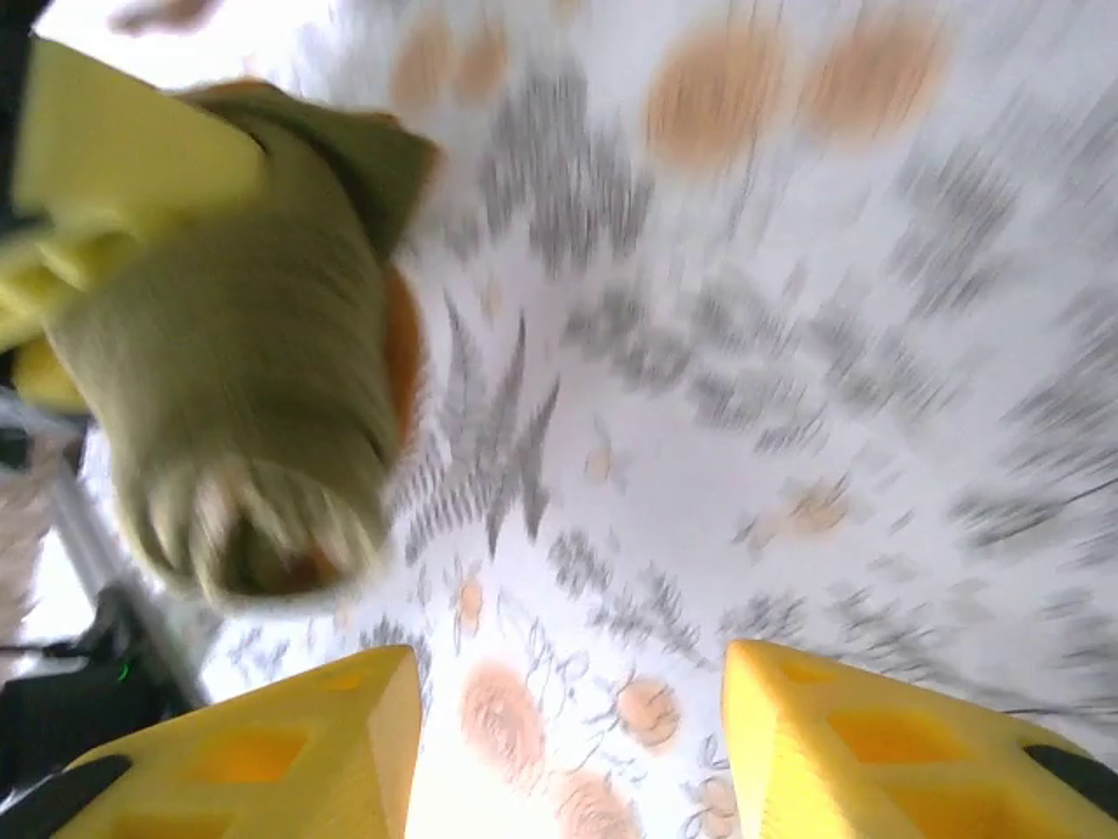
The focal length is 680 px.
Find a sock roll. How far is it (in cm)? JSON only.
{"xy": [245, 402], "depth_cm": 10.1}
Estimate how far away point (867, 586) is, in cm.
14.3
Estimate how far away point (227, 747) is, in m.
0.070
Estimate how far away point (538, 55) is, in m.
0.228
